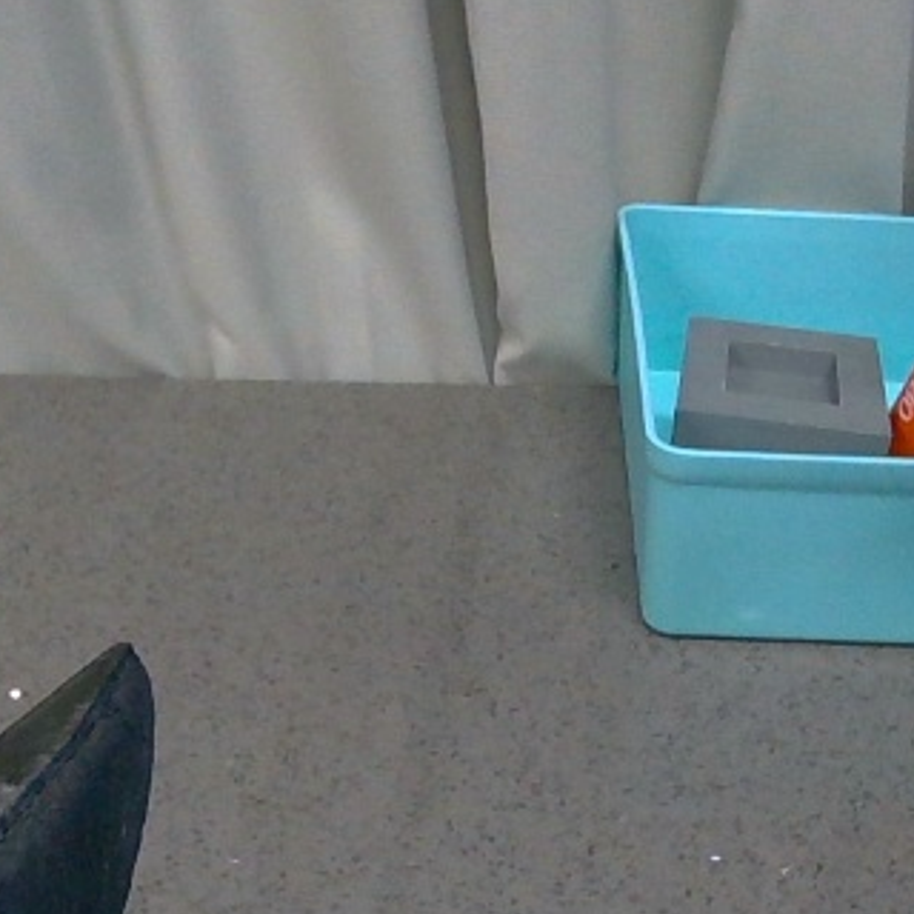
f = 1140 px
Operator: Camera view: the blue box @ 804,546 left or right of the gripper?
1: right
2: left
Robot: 1: right
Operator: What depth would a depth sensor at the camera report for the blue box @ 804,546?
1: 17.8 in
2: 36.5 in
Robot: 1: 17.8 in
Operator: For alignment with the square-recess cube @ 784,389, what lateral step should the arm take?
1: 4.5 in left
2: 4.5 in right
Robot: 2: 4.5 in right
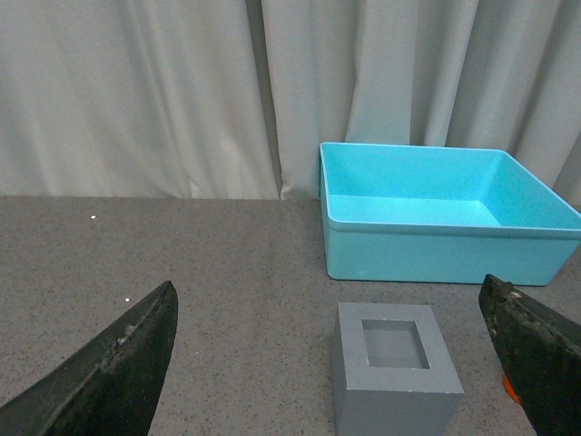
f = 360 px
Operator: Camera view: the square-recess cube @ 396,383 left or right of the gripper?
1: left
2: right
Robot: 2: right
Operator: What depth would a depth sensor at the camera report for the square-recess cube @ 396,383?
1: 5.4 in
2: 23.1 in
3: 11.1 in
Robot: 3: 11.1 in
